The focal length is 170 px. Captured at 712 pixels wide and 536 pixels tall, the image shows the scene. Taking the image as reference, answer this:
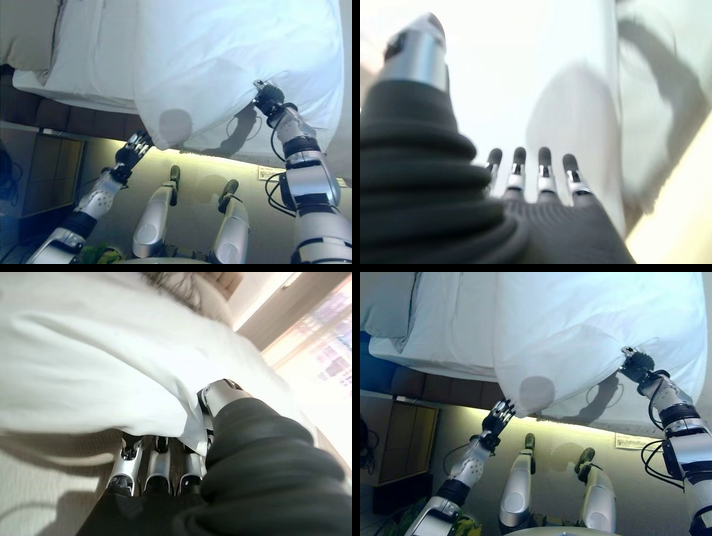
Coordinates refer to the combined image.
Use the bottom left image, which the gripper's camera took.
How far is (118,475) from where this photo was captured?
0.084m

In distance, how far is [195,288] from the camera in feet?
4.179

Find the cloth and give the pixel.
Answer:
(110, 382)
